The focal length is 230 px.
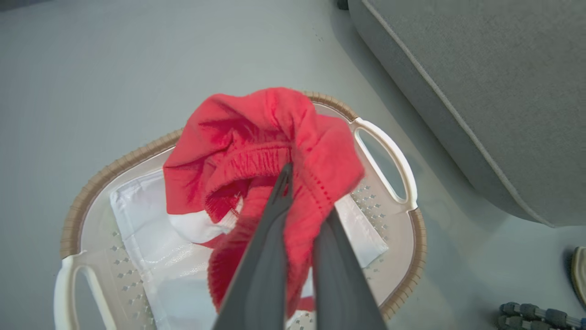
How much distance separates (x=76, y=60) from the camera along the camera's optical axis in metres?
0.357

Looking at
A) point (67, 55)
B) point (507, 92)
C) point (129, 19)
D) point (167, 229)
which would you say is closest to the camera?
point (167, 229)

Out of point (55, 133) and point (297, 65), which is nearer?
point (55, 133)

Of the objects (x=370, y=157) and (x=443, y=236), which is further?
(x=443, y=236)

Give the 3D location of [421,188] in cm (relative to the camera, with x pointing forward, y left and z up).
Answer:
(42.7, -24.6, -6.0)

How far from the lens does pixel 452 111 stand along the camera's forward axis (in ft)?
1.130

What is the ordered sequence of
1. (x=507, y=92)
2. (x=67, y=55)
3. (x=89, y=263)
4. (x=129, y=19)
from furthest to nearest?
1. (x=129, y=19)
2. (x=67, y=55)
3. (x=507, y=92)
4. (x=89, y=263)

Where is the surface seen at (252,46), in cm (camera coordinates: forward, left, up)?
(44.2, 8.1, 22.0)

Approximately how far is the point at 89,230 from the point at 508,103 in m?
0.473

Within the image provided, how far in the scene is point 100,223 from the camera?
182 mm

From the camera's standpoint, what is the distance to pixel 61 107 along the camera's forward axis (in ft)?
1.081

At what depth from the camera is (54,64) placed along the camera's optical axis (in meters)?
0.346

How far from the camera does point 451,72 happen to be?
12.63 inches

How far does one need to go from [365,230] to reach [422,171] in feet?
0.768

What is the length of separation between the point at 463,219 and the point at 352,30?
1.545 ft

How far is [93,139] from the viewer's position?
32.6 centimetres

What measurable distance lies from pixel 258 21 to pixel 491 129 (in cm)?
45.9

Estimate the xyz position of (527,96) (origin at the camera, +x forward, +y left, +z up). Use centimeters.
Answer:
(25.9, -28.6, 7.4)

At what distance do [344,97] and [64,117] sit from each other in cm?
47.6

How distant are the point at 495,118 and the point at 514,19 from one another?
0.123m

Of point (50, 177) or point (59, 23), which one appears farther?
point (59, 23)

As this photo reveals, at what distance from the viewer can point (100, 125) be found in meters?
0.335

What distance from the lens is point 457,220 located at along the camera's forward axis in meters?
0.423
